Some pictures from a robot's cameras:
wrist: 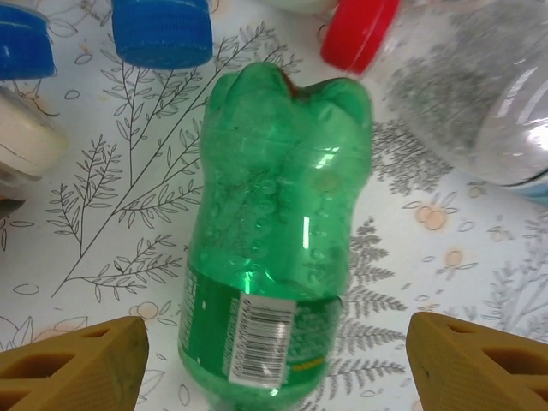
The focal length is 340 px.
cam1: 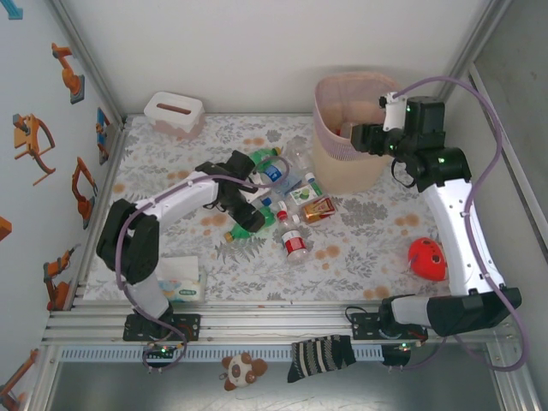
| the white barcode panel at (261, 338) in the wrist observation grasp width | 17mm |
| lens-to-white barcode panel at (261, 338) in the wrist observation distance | 104mm |
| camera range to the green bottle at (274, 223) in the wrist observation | 104mm |
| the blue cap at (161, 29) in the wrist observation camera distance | 103mm |
